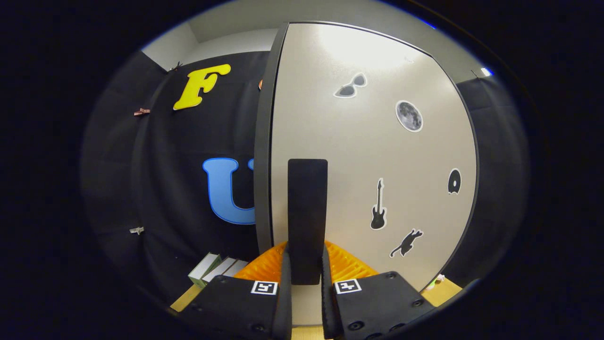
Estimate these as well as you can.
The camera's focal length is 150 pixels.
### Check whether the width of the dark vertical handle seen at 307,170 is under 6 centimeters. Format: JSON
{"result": true}

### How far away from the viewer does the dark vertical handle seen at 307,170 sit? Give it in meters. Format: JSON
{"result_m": 0.108}

